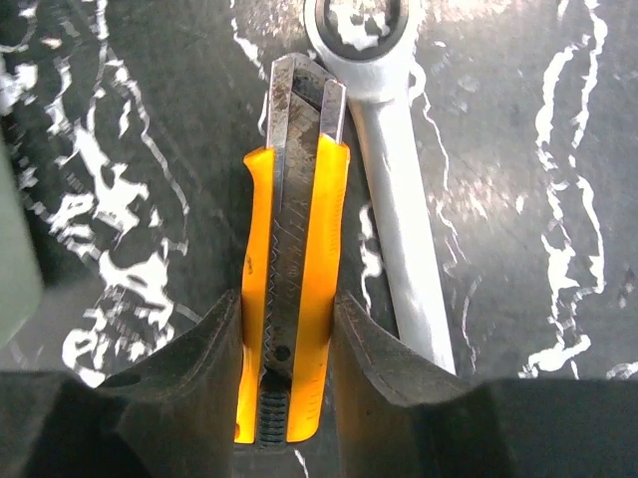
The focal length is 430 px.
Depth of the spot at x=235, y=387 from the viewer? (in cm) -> 11.8 cm
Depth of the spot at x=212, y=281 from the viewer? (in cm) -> 16.7 cm
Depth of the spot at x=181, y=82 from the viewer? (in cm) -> 13.9 cm
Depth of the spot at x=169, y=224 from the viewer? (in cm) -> 15.9 cm
